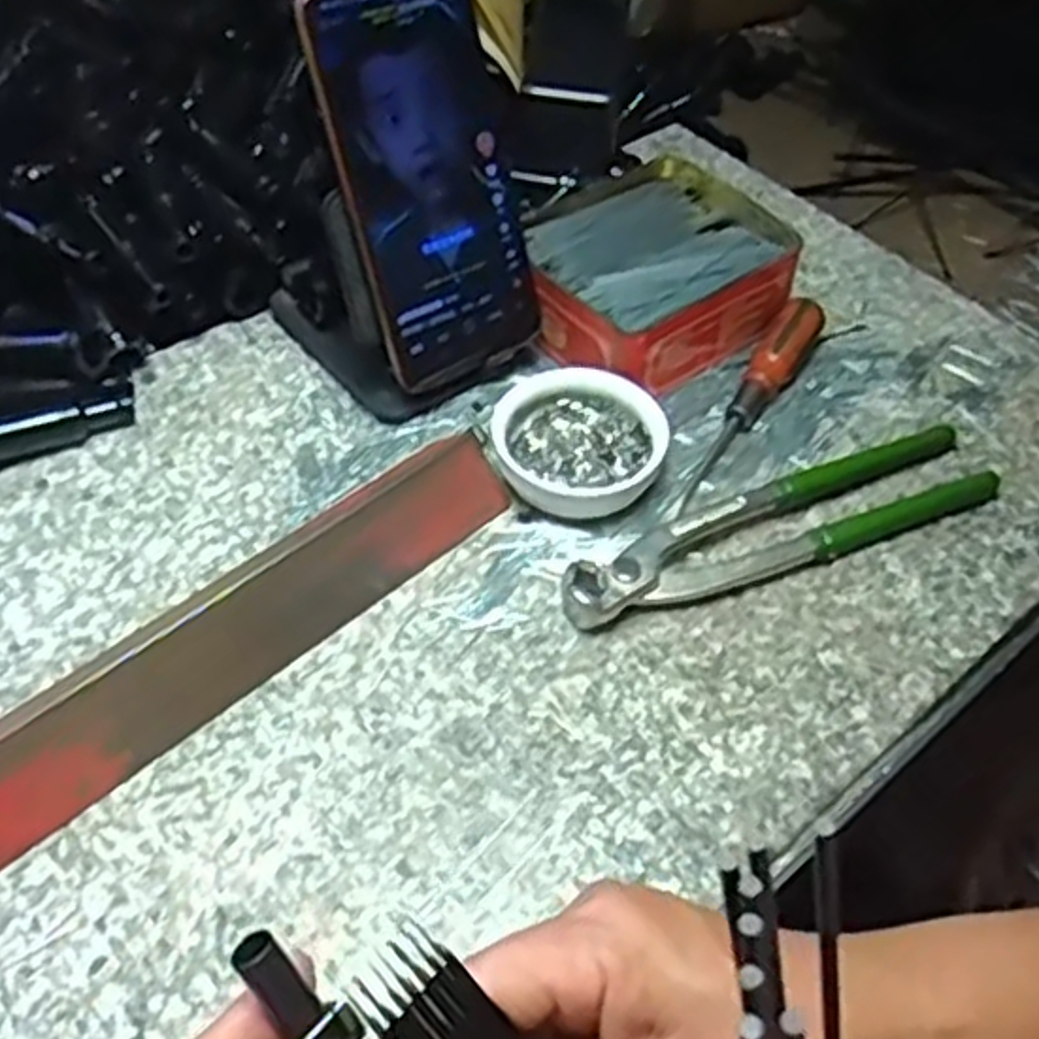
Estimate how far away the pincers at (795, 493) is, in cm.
46.4
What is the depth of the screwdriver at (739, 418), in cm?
51.1
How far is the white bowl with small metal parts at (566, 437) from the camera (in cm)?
48.3
